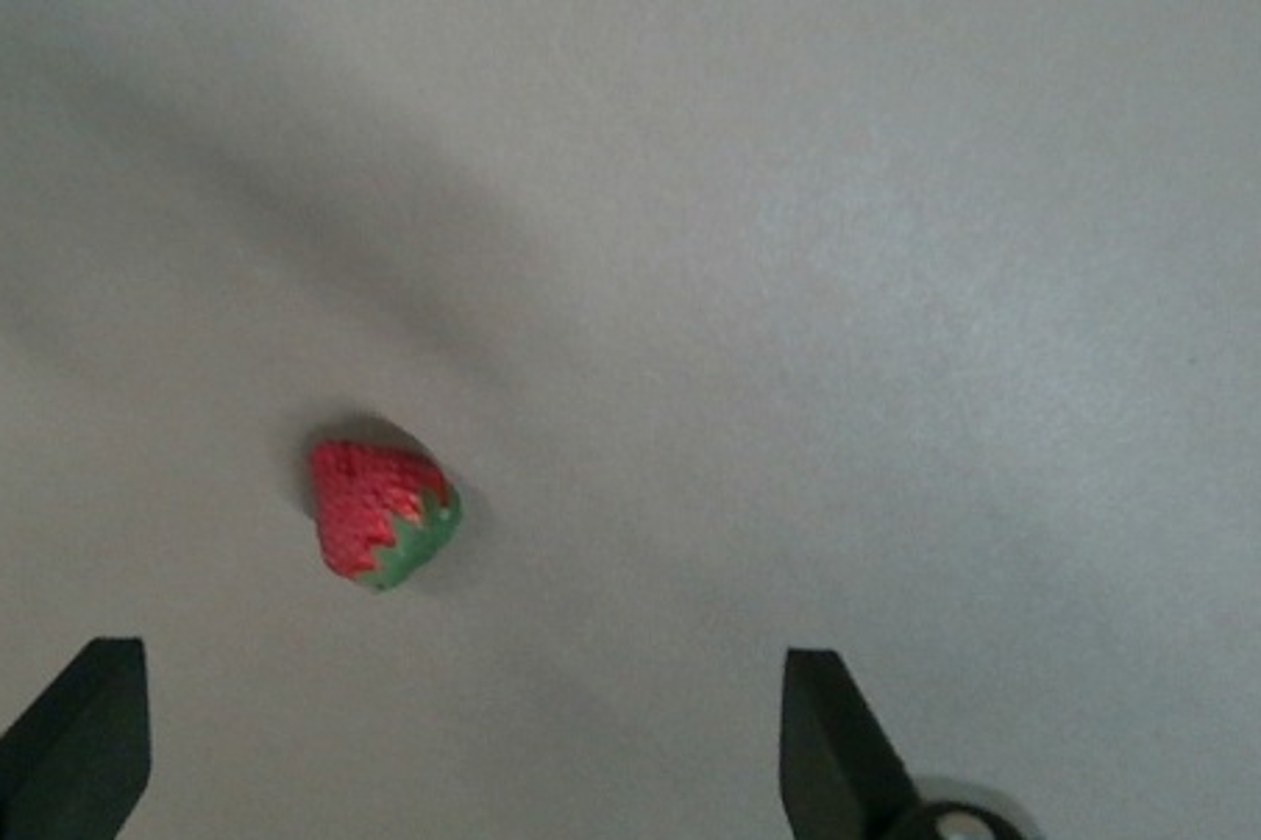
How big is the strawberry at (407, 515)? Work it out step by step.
Actual size ≈ 3.2 cm
Endpoints: (315, 515), (460, 515)
Size in pixels = 460 − 315 = 145 px
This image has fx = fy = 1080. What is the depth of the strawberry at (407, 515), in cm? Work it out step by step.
Distance = focal length × actual size / size in pixels = 1080 × 3.2 / 145 = 23.8 cm
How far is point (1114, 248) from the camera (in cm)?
24.9
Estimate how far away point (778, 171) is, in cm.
24.2
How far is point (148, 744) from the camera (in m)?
0.152
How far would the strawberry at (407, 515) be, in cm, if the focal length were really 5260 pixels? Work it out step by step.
Distance = focal length × actual size / size in pixels = 5260 × 3.2 / 145 = 116.1 cm
